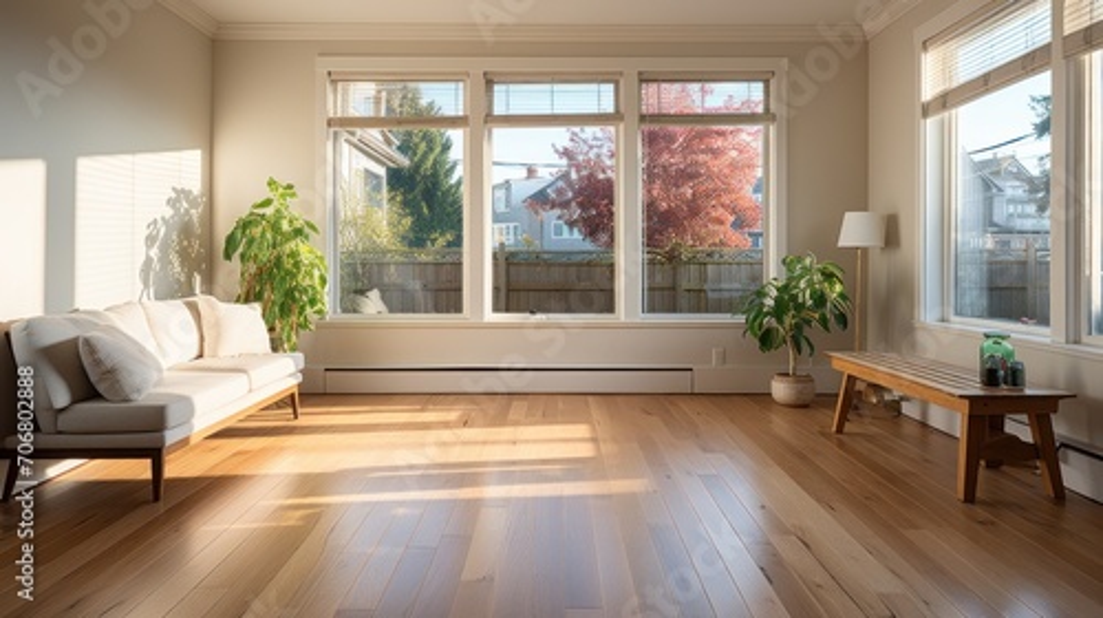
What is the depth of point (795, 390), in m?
5.574
